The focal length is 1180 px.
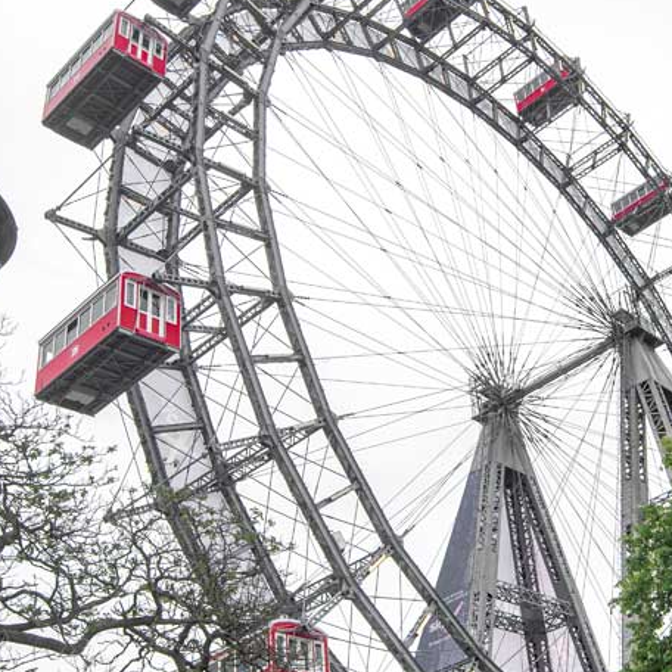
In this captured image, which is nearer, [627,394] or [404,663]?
[404,663]

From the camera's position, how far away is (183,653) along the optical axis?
9846mm

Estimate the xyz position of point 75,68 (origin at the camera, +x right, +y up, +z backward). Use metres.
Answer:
(-5.43, 5.60, -24.13)

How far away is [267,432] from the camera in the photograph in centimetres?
2178

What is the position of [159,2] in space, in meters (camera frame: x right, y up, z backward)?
(-4.05, 7.70, -26.70)

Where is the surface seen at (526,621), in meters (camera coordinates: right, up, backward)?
(4.58, -6.88, -29.07)

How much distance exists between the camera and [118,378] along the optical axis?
21.0 m

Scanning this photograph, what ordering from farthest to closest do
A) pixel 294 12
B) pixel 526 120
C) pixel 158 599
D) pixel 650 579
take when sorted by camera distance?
pixel 526 120
pixel 294 12
pixel 650 579
pixel 158 599

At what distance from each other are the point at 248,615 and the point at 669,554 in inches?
287

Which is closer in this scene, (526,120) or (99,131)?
(99,131)

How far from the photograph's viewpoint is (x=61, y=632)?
30.6 ft

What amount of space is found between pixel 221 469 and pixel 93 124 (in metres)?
7.99

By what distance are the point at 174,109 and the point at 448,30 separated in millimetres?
9675

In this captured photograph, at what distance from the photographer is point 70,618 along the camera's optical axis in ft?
30.8

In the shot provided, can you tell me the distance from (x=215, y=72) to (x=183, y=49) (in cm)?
94

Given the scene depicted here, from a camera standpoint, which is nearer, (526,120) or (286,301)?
(286,301)

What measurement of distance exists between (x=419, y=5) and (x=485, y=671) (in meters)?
16.9

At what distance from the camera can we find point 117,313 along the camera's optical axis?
1988cm

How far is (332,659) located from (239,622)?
12.7 meters

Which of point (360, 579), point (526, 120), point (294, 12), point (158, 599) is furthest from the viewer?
point (526, 120)

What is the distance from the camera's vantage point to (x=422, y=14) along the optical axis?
31.3 metres

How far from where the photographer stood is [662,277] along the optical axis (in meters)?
35.9

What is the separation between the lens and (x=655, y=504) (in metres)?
18.2
